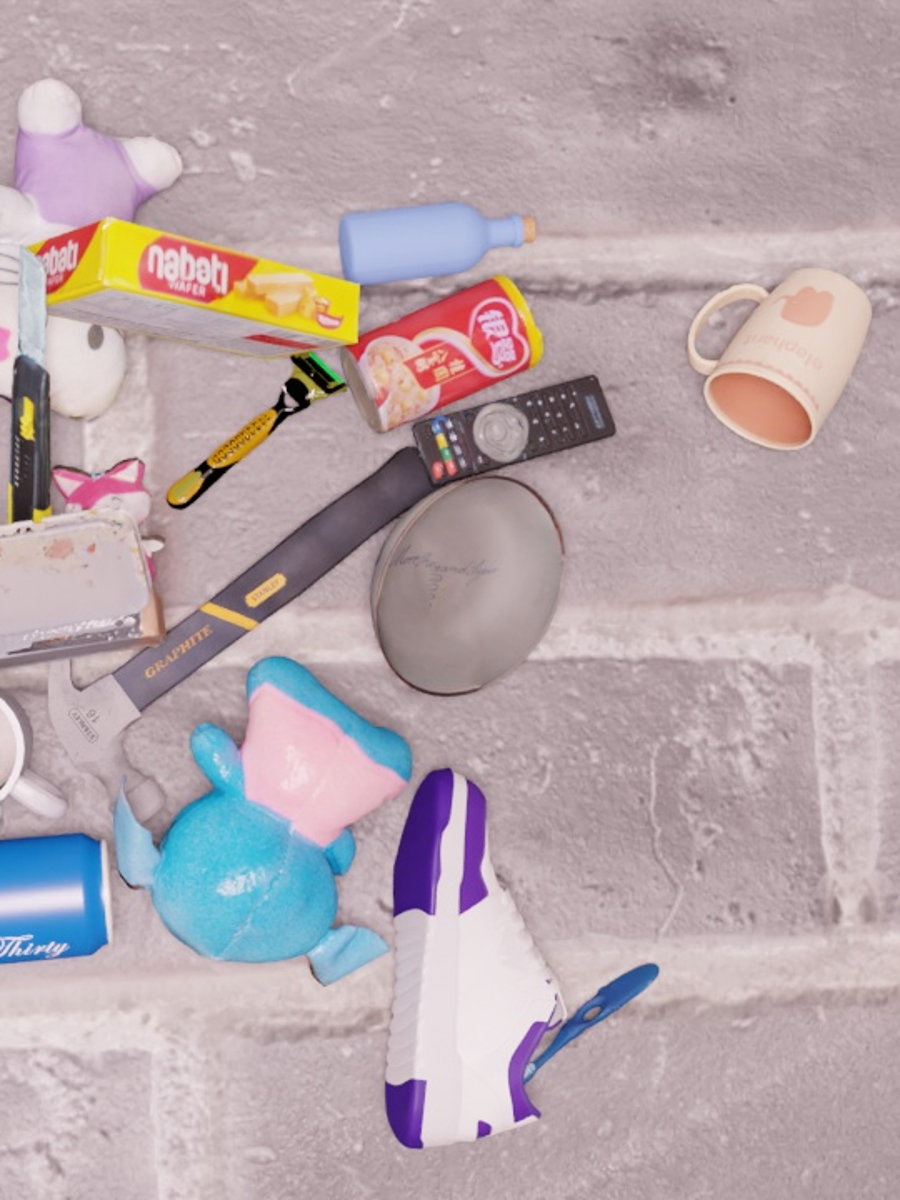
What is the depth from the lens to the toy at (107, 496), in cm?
100.4
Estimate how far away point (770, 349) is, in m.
1.004
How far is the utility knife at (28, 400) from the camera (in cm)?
95.3
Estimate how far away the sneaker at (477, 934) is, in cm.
100.4
